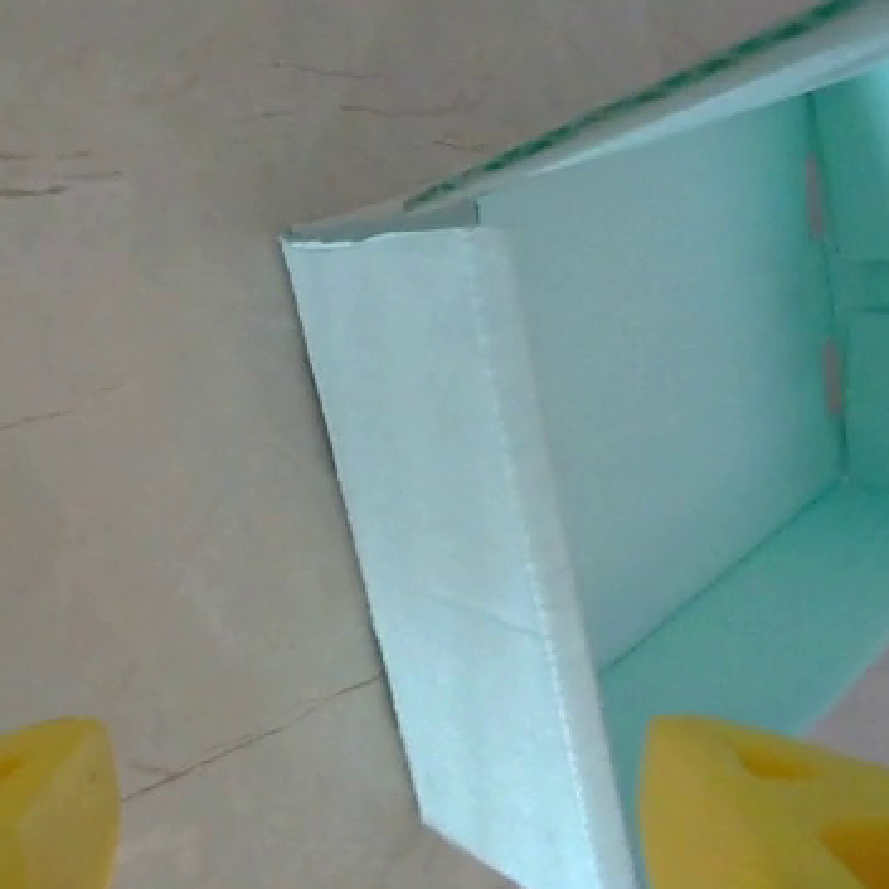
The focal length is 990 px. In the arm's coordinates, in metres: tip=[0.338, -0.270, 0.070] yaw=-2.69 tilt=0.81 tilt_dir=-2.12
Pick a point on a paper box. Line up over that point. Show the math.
Paper box: pixel (681, 381)
Where the gripper would land: (125, 652)
Error right in the image ≈ 0.117 m
Error up in the image ≈ 0.032 m
Image right, in the arm's axes = (cos(yaw), sin(yaw)) = (cos(-2.69), sin(-2.69)) = (-0.900, -0.436)
Image up, in the arm's axes = (-sin(yaw), cos(yaw)) = (0.436, -0.900)
Move = error right · image right + error up · image up = 0.117 · (-0.900, -0.436) + 0.032 · (0.436, -0.900) = (-0.091, -0.080) m
New position = tip + move = (0.338, -0.270) + (-0.091, -0.080) = (0.247, -0.350) m
Length of the move = √((-0.091)² + (-0.080)²) = 0.121 m
Lined up to begin with (within 0.02 m)? 0.121 ≥ 0.02, so no
